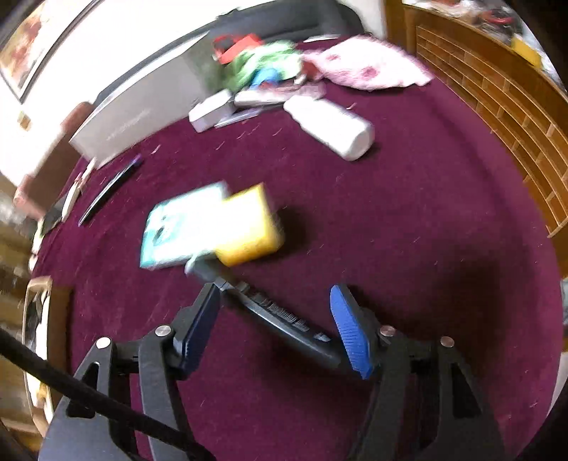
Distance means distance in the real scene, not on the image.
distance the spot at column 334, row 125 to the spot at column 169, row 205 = 15.0 cm
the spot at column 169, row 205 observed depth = 17.2 cm
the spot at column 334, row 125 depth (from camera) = 15.1 cm
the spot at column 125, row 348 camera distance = 6.3 cm
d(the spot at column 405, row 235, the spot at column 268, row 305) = 9.7 cm
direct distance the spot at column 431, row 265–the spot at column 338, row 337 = 7.3 cm
